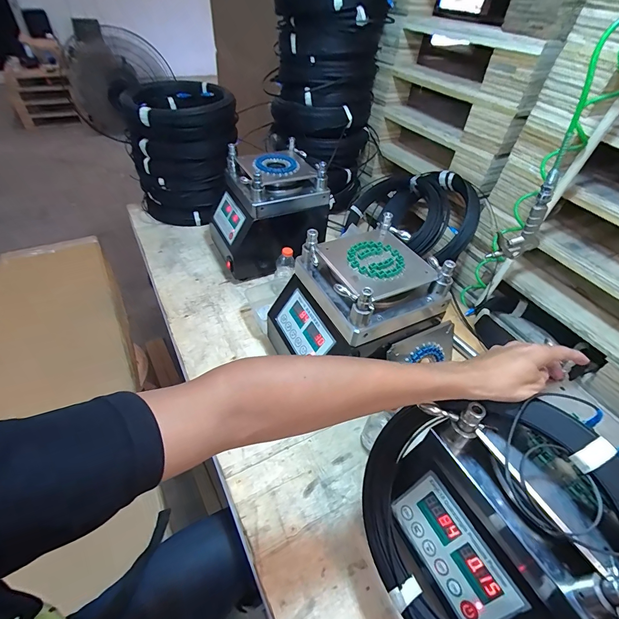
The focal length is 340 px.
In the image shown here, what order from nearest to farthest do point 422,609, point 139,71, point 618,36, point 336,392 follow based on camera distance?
1. point 336,392
2. point 422,609
3. point 618,36
4. point 139,71

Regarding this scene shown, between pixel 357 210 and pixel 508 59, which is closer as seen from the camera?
pixel 508 59

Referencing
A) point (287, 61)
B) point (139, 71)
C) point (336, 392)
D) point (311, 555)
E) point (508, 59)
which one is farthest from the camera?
point (139, 71)

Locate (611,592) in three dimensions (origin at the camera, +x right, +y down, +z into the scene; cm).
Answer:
(26.0, 24.4, 29.1)

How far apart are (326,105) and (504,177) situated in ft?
1.813

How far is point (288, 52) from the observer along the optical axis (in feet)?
3.297

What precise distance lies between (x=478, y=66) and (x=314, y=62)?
532mm

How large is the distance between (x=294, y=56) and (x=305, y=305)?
0.815 metres

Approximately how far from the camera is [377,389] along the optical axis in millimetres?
319

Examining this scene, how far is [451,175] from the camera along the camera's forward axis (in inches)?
38.74

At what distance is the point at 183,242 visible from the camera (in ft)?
3.435

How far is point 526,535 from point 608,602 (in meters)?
0.069

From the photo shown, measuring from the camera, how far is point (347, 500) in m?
0.577

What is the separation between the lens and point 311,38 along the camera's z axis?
0.935 m

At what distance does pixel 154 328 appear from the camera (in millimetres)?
1747

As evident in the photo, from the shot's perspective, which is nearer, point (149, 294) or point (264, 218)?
point (264, 218)

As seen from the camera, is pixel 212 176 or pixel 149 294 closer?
pixel 212 176

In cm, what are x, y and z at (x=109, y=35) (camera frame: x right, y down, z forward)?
(-61.6, -84.7, 104.1)

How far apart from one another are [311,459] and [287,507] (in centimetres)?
8.8

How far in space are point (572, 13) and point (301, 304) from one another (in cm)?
81.2

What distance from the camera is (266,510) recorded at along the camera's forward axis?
55.8cm

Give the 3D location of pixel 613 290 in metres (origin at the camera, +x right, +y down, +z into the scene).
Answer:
(0.657, -0.041, 0.729)

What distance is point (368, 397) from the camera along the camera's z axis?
319 mm
